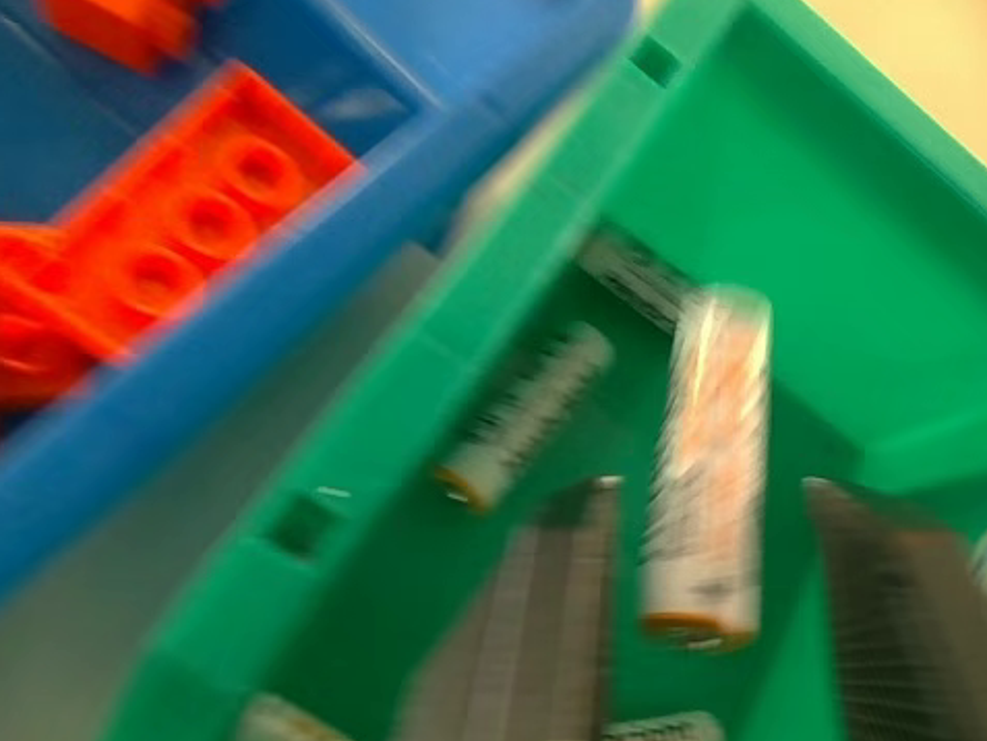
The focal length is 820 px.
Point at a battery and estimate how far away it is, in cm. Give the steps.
Location: (510, 433)
Edge pixels: (455, 500), (596, 329)
Span in the image = sqrt((596 - 455)^2 + (500 - 329)^2) = 222 px
Actual span ≈ 5.0 cm
Distance = focal length * actual span / span in the image = 820 * 5.0 / 222 = 18.5 cm
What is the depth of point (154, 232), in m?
0.148
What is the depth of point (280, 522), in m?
0.092
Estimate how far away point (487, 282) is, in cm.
11.0
